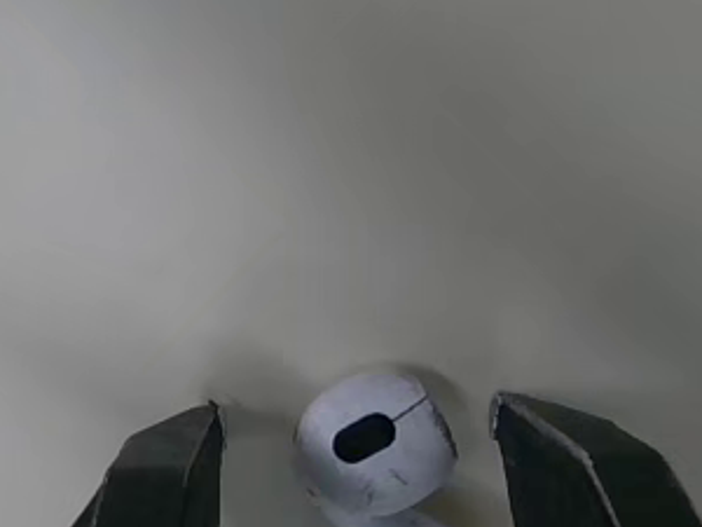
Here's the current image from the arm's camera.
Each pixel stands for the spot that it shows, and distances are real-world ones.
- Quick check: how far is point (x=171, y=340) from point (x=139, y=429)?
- The real-world distance between point (x=171, y=340) and point (x=139, y=429) is approximately 12 mm.
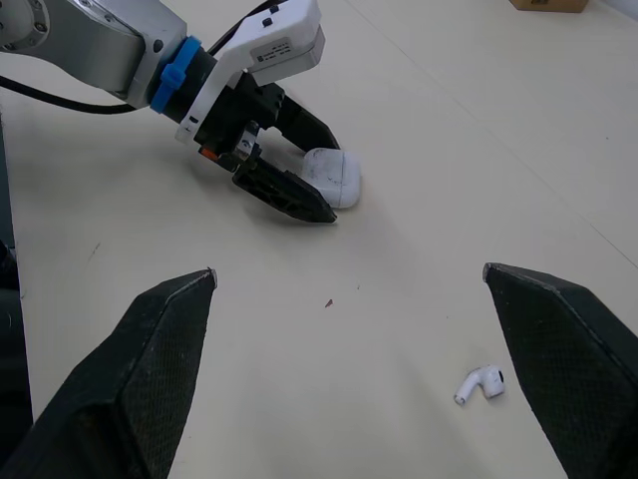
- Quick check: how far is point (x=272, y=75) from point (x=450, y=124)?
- The real-world distance between point (x=272, y=75) and point (x=450, y=124) is approximately 219 mm.
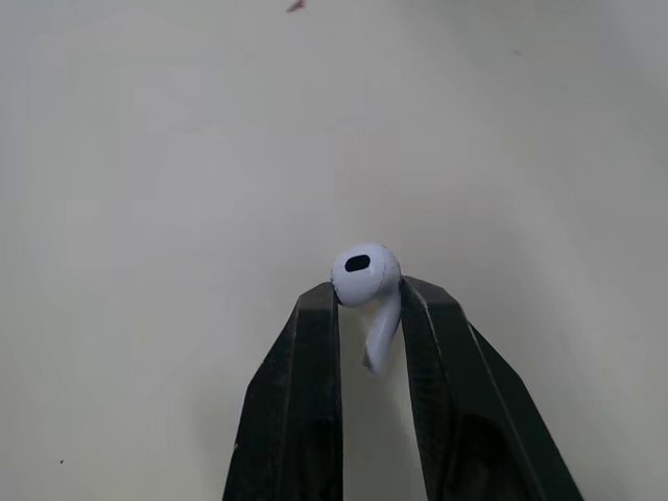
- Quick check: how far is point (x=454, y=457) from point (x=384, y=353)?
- The real-world distance between point (x=454, y=457) and point (x=384, y=353) is approximately 32 mm.
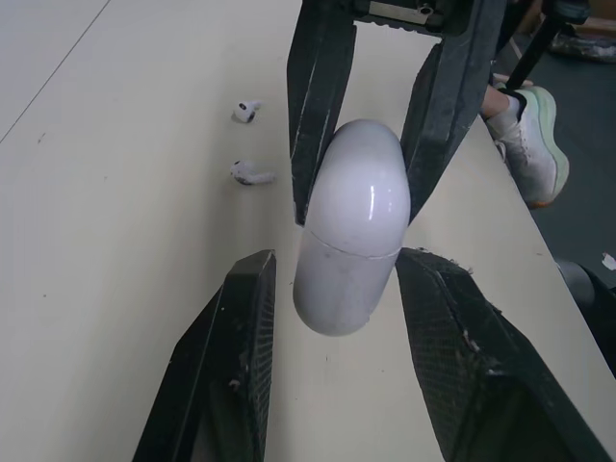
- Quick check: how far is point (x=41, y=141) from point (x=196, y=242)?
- The real-world distance between point (x=41, y=141) and point (x=196, y=242) is approximately 144 mm.
